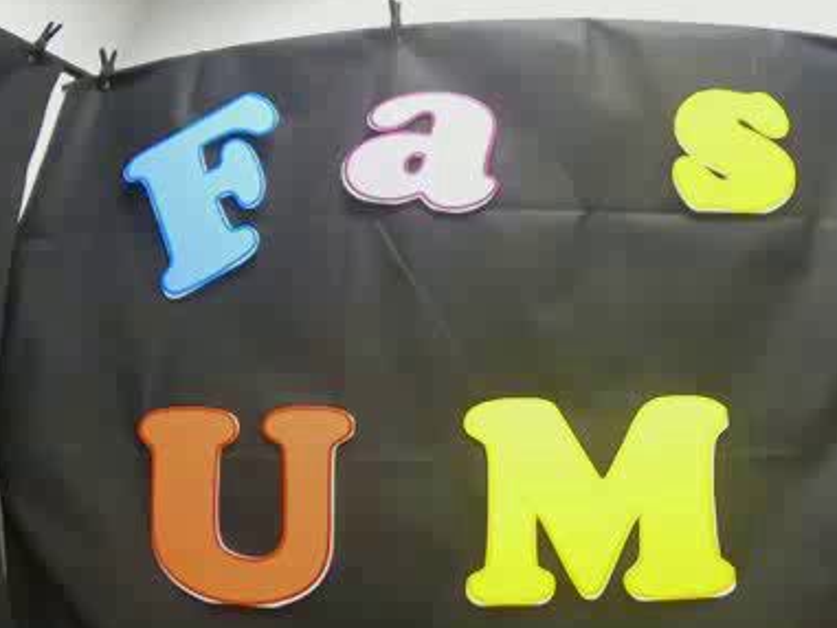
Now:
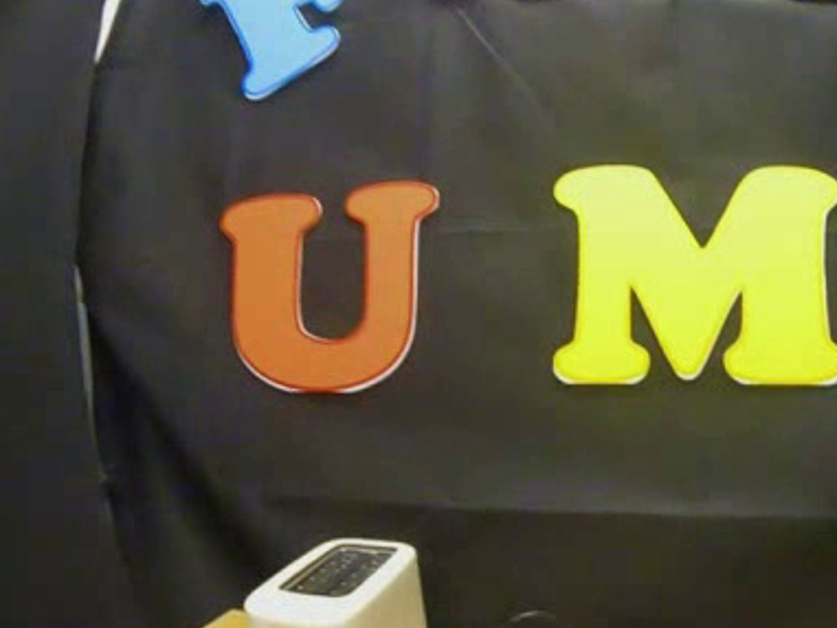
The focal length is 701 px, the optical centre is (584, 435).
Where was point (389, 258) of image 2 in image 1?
[307, 481]
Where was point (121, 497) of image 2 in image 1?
out of view
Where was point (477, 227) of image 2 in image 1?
[391, 454]
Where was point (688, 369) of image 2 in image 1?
[591, 590]
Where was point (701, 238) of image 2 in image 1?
[601, 468]
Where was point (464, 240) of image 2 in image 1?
[378, 467]
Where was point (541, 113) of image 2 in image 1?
[451, 338]
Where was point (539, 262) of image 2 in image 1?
[450, 490]
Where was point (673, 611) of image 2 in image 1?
out of view
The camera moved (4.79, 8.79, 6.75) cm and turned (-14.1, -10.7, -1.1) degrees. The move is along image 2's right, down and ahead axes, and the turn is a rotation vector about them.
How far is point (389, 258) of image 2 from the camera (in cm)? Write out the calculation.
In image 1: (307, 481)
Lens distortion: too large to triangulate
Depth ≈ 81.3 cm
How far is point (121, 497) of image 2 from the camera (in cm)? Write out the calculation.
In image 1: out of view, so can't triangulate
Depth ≈ 88.9 cm
